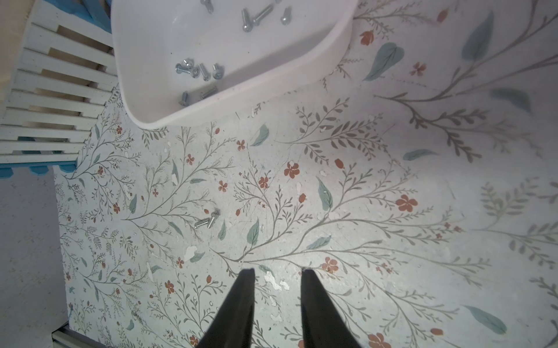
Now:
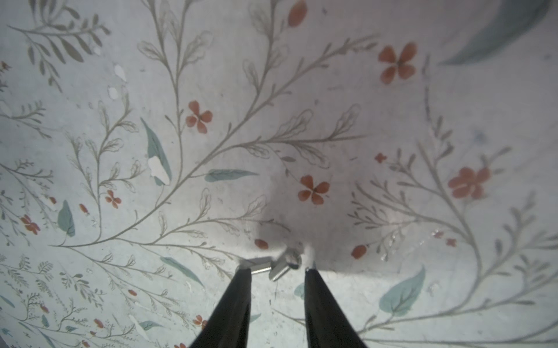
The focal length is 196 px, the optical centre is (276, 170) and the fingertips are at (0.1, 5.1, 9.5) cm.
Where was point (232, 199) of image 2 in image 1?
[198, 190]
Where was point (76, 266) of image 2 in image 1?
[129, 231]
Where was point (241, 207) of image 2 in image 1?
[200, 194]
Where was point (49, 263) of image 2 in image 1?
[117, 231]
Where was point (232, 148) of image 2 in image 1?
[199, 170]
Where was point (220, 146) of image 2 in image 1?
[195, 169]
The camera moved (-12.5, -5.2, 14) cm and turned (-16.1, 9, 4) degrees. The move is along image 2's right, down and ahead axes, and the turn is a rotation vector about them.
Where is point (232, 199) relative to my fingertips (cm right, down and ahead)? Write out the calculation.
Same point in image 1: (198, 190)
Lens distortion: small
Without the rotation = (198, 190) rotated by (16.1, -9, -4) degrees = (159, 141)
Shift in x = 159 - 232 = -73 px
Pixels from centre = 159 - 276 = -117 px
Depth = (focal length * move right - pixels from centre * move ahead) / shift = (196 * (-12.5) - (-117) * 14) / (-73) = (-2450 - (-1638)) / (-73) = -812 / (-73) = 11.1 cm
Right of the camera = (x - centre x) * depth / focal length = (232 - 276) * 11.1 / 196 = -2.5 cm
Down from the camera = (y - centre y) * depth / focal length = (199 - 170) * 11.1 / 196 = 1.6 cm
From the fingertips = (right, down, depth) - fingertips = (-2.5, 1.6, 11.1) - (0.1, 5.1, 9.5) = (-2.6, -3.5, 1.6) cm
Is that point where the fingertips would close? no
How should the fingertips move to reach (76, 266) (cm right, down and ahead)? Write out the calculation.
Same point in image 1: (129, 231)
Lens distortion: small
Without the rotation = (129, 231) rotated by (16.1, -9, -4) degrees = (88, 190)
Shift in y = 190 - 266 = -76 px
Pixels from centre = 190 - 170 = 20 px
Depth = (focal length * move down - pixels from centre * move ahead) / shift = (196 * (-5.2) - 20 * 14) / (-76) = (-1019.2 - 280) / (-76) = -1299.2 / (-76) = 17.1 cm
Right of the camera ~ -17.6 cm
Down from the camera ~ 7.9 cm
From the fingertips = (right, down, depth) - fingertips = (-17.6, 7.9, 17.1) - (0.1, 5.1, 9.5) = (-17.7, 2.8, 7.6) cm
Is that point where the fingertips would close? no
